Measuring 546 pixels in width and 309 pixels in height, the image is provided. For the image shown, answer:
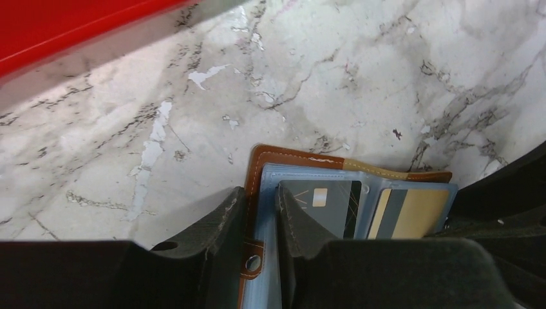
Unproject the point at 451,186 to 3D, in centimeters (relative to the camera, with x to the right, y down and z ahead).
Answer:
(11.8, 1.9, 18.5)

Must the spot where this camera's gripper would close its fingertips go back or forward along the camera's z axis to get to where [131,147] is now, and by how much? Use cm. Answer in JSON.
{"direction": "back", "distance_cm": 2.2}

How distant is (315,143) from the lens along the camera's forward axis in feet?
0.535

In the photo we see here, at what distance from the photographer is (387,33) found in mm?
166

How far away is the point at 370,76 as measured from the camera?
167 millimetres

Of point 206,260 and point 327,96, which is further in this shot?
point 327,96

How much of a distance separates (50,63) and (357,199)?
165mm

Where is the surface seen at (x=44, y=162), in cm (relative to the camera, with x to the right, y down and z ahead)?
(-9.7, 0.2, 11.6)

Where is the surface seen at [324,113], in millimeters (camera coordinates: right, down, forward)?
(28, -25, 161)

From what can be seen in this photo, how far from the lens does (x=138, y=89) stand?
123 mm

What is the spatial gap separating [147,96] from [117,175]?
39 mm

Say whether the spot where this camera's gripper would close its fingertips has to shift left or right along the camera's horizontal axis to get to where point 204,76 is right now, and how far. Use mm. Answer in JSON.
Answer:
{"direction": "left", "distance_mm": 27}

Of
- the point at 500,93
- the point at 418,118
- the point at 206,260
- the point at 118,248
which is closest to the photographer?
the point at 118,248

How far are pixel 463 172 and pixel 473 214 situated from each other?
0.042 meters

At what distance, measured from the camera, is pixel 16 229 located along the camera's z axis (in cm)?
11.7

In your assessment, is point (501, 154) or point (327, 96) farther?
point (501, 154)

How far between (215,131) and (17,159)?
81 mm

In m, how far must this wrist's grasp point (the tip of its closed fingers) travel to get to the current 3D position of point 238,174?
0.016

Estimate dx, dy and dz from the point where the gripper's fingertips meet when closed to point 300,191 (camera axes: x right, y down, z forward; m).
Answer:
(0.021, 0.000, 0.009)

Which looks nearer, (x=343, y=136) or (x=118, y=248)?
(x=118, y=248)

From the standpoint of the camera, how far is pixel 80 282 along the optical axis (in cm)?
3.1

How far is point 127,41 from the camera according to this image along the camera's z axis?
11.8 centimetres

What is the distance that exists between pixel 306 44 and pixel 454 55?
0.115 meters

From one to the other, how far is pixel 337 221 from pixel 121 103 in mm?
131

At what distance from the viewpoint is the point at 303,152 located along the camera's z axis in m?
0.161

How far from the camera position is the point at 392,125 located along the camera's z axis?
0.182 metres

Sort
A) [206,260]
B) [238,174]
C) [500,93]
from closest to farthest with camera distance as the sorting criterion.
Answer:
[206,260] < [238,174] < [500,93]
